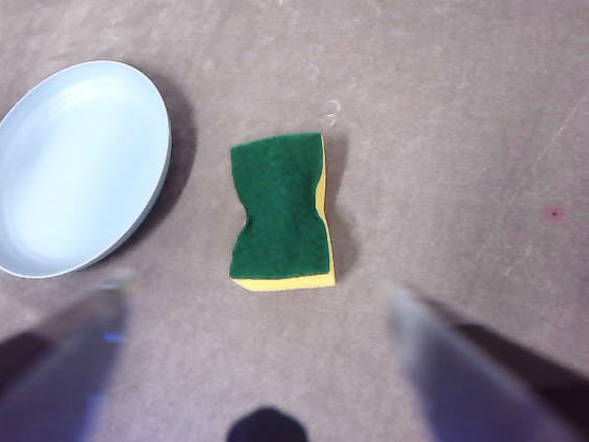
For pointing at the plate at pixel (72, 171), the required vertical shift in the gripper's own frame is down.
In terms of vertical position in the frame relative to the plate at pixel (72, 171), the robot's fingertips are further down.
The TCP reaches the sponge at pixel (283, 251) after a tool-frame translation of 1.6 cm to the right, 7.0 cm down and 15.3 cm forward.
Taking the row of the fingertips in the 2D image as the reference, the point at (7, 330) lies below it.
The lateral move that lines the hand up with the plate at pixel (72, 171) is 16.9 cm to the left.
